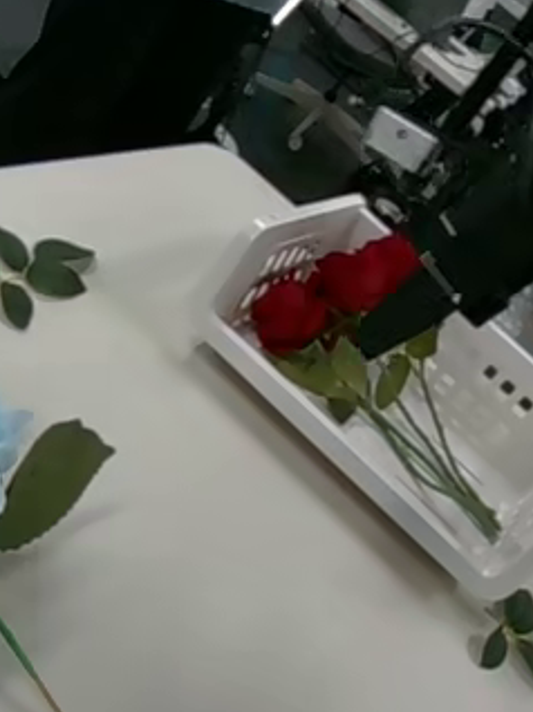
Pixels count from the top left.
Prompt: Measure the surface at (x=390, y=242) to the surface at (x=173, y=316), straight line. No need to be exact. Don't use digits.
Response: Two hundred nineteen millimetres.

Prompt: What's the camera's distance to the surface at (x=419, y=684)? No need to be exact. Don't use digits.
Response: Six hundred twenty-one millimetres.

Prompt: So how far away from us is the surface at (x=310, y=610) in this picture? No need to be exact. Don't use digits.
Response: Six hundred sixteen millimetres.

Prompt: quick q: the surface at (x=390, y=242) farther from cam than the surface at (x=240, y=213)? (yes/no)
Response: No.

Prompt: Which is nearer to the camera, would you say: the surface at (x=220, y=12) or the surface at (x=173, y=316)?
Response: The surface at (x=173, y=316).

